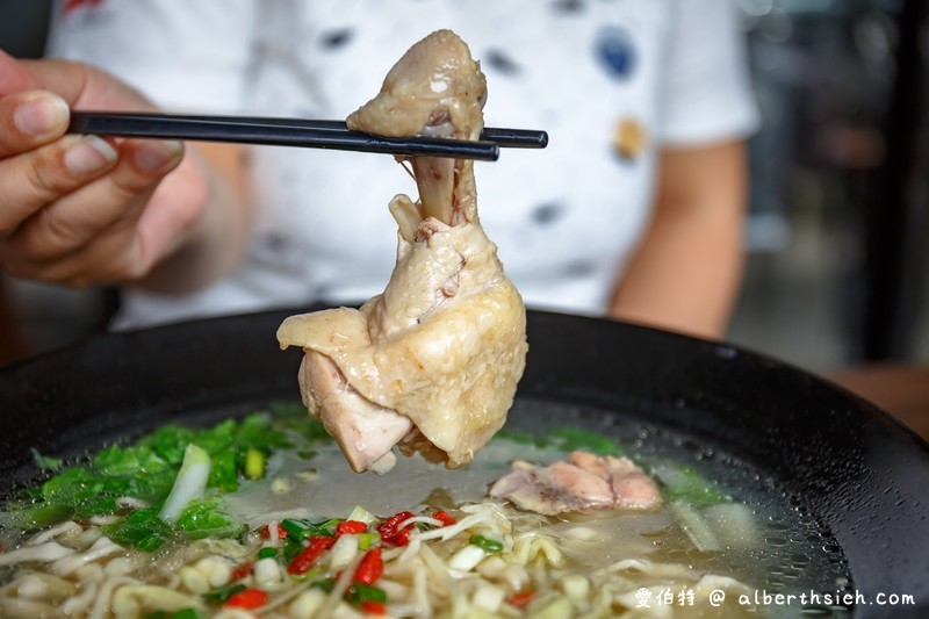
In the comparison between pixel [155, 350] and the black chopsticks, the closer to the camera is the black chopsticks.
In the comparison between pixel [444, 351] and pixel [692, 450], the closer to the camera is pixel [444, 351].
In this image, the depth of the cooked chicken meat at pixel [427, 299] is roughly 40.7 centimetres.
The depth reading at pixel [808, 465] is 44.5 centimetres.
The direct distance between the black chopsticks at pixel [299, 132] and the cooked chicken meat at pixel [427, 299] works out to 5.9 centimetres.
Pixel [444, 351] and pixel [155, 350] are 13.3 centimetres apart.
